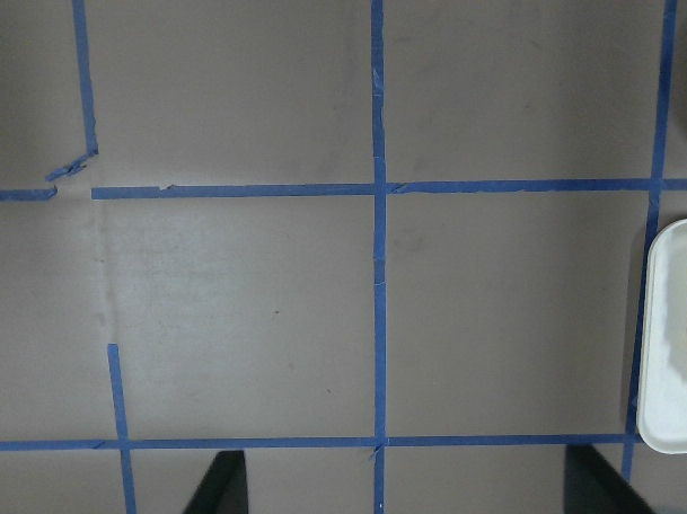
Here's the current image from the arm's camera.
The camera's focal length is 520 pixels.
- hand lateral shift for the plate at (678, 416): Right 28.6cm
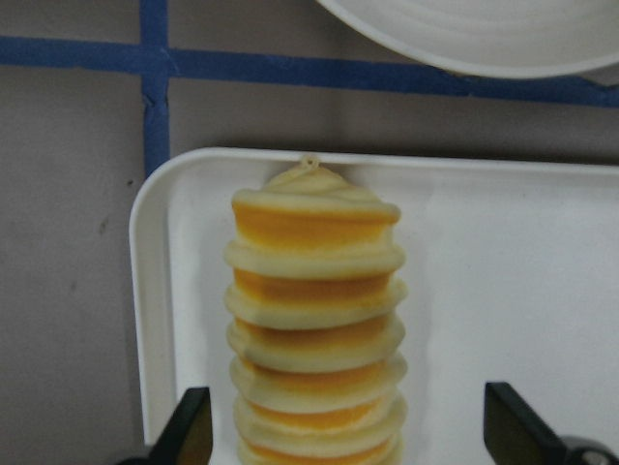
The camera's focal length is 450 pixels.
- hand lateral shift for the plate at (510, 271): Right 6.9cm
